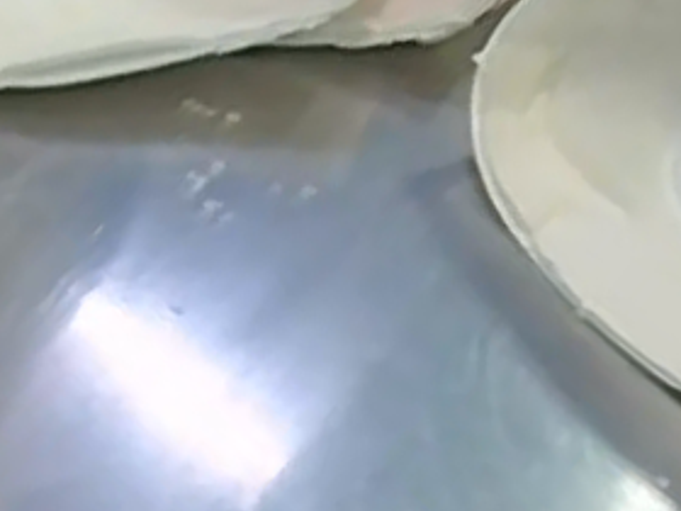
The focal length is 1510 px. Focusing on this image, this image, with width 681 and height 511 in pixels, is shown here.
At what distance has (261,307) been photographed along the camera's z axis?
0.510 meters

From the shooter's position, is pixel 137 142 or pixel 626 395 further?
pixel 137 142

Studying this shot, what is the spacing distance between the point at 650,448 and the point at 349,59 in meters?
0.186

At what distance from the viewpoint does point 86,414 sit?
0.478 meters

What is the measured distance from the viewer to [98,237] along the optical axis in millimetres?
524

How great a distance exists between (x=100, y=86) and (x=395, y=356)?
151mm

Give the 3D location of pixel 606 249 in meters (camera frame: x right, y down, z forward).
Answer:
(0.090, -0.002, 0.523)

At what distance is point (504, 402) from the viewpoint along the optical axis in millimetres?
493

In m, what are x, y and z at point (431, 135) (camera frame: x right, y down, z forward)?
(0.033, -0.044, 0.554)

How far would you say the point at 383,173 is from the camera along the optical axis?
0.548 m

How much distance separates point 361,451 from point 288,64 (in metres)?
0.166

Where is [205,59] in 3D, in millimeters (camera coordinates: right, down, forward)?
(-51, -74, 566)

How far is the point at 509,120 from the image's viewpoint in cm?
54.5

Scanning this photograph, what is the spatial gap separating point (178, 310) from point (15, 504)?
0.284 ft

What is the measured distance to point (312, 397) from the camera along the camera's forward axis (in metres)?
0.490

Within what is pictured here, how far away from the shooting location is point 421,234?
1.736ft

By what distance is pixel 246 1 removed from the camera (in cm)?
55.9

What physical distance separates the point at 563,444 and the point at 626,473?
21 millimetres

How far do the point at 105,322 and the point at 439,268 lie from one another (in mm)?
115
